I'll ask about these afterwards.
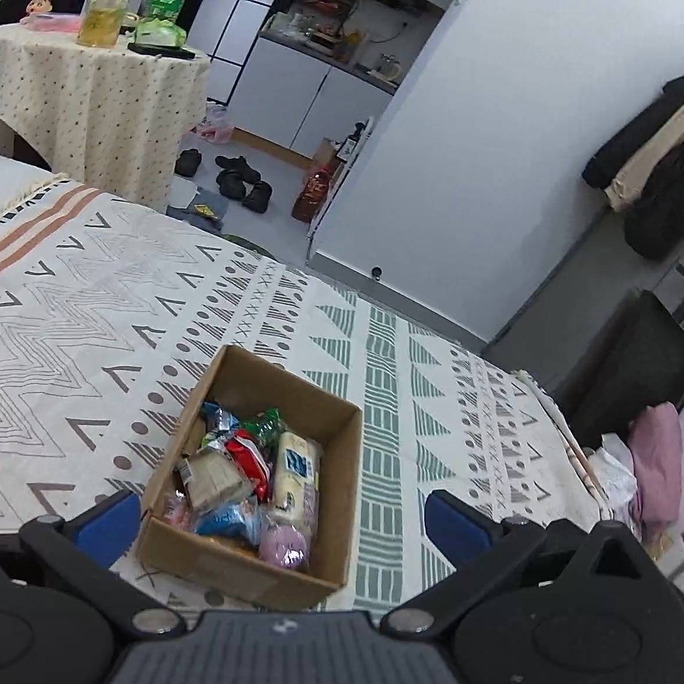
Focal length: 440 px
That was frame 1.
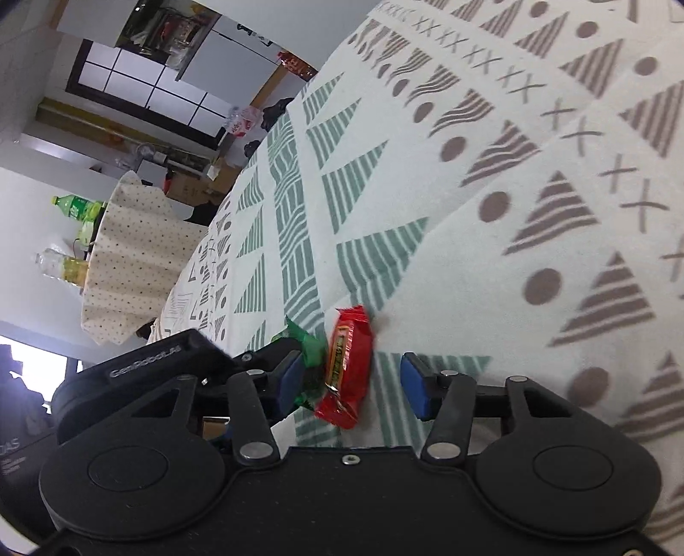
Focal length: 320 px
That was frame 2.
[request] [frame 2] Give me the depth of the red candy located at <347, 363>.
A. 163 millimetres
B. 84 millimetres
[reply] A.
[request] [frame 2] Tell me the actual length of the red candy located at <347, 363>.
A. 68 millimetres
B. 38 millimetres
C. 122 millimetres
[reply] A.
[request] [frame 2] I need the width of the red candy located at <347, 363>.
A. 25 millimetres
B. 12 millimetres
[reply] A.
